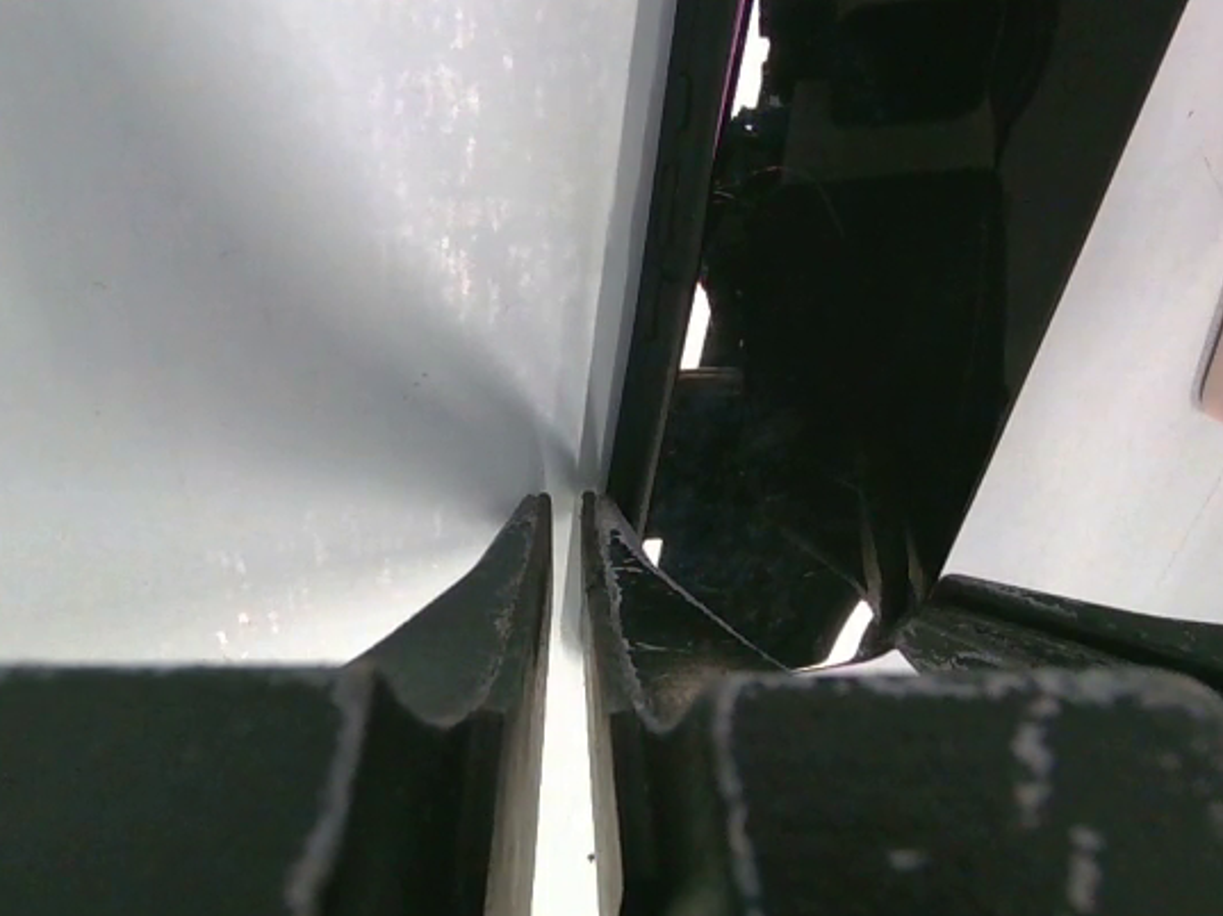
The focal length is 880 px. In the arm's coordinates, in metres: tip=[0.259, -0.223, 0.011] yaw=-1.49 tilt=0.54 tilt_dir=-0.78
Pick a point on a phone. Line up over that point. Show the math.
Phone: pixel (918, 48)
Going straight down, the gripper lands at: (555, 502)
Gap right in the image ≈ 0.048 m
Gap up in the image ≈ 0.071 m
Image right, in the arm's axes = (cos(yaw), sin(yaw)) = (cos(-1.49), sin(-1.49)) = (0.081, -0.997)
Image up, in the arm's axes = (-sin(yaw), cos(yaw)) = (0.997, 0.081)
Move = gap right × image right + gap up × image up = 0.048 × (0.081, -0.997) + 0.071 × (0.997, 0.081) = (0.075, -0.042) m
New position = tip + move = (0.259, -0.223) + (0.075, -0.042) = (0.334, -0.265) m
Distance to move = √(0.075² + (-0.042)²) = 0.086 m
Already lined up (within 0.02 m)? 0.086 ≥ 0.02, so no
